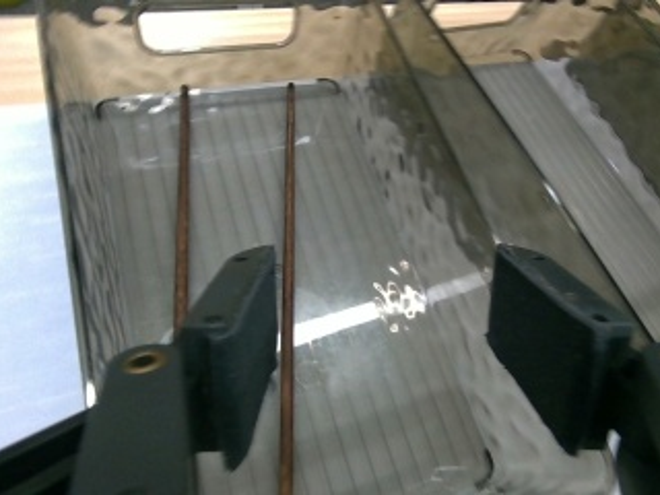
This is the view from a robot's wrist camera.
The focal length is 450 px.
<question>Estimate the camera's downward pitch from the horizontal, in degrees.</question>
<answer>63 deg</answer>
